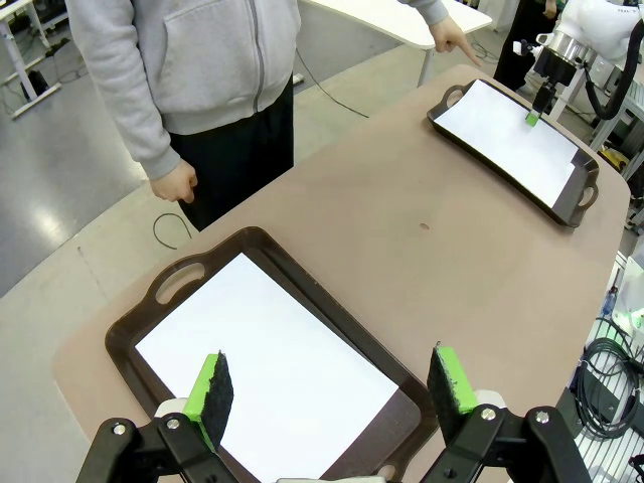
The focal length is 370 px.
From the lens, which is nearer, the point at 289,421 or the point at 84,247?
the point at 289,421

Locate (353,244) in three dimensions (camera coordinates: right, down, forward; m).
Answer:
(0.050, -0.004, 0.563)

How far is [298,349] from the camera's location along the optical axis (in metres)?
0.469

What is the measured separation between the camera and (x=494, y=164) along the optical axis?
0.642 m

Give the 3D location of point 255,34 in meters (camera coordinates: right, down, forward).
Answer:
(-0.110, -0.349, 0.522)

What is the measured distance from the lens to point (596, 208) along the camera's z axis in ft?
2.124

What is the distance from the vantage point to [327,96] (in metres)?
2.167

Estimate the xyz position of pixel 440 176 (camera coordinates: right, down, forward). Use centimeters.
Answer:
(22.2, -13.2, 64.9)

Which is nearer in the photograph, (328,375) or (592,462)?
(328,375)

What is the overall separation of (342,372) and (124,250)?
140.7cm

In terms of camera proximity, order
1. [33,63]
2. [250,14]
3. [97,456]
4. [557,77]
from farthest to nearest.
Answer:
[33,63] > [557,77] > [250,14] > [97,456]

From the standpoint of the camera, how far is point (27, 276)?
138.9 cm

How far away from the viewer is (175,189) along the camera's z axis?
0.624 meters

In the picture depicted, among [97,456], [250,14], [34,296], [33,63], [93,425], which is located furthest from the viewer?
[33,63]

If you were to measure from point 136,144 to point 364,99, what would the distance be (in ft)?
6.232

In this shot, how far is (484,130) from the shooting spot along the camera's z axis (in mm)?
726

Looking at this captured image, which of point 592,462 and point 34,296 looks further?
point 34,296

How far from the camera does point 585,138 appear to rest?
204.8 cm

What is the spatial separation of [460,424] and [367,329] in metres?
0.403

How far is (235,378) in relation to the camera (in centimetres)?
44.2

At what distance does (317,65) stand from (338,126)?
60.8cm

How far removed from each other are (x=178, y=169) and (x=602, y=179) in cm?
95.6

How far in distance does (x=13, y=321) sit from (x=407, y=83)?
2749 millimetres
